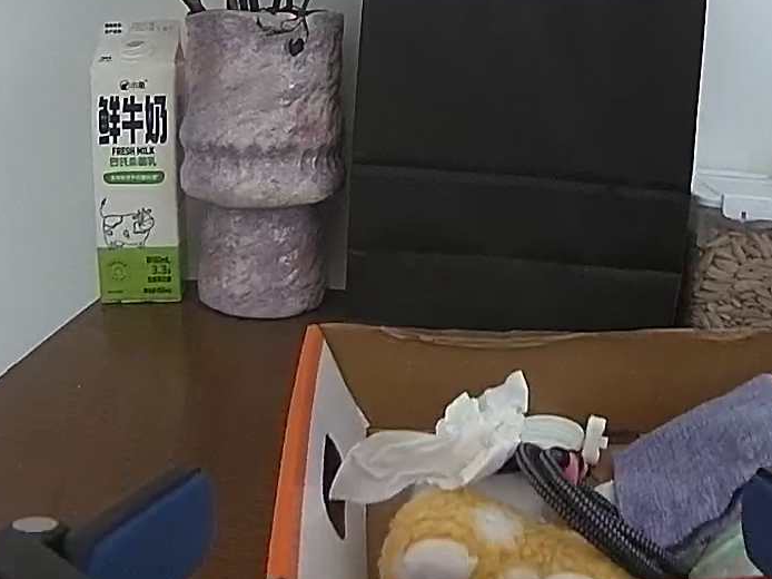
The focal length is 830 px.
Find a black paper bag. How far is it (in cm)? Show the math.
Pixel: (532, 48)
Edge pixels: (358, 56), (699, 78)
Size in the image = sqrt((699 - 358)^2 + (78 - 56)^2) = 342 px
Physical size: about 24.8 cm
Distance = focal length * physical size / size in the image = 830 * 24.8 / 342 = 60.2 cm
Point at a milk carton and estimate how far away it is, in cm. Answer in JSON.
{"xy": [137, 54], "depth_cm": 61.0}
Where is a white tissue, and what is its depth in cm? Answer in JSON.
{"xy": [476, 435], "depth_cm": 32.2}
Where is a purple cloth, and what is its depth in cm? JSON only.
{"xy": [681, 476], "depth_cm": 37.6}
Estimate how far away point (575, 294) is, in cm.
62.6
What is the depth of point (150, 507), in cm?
11.3
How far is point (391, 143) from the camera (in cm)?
60.7
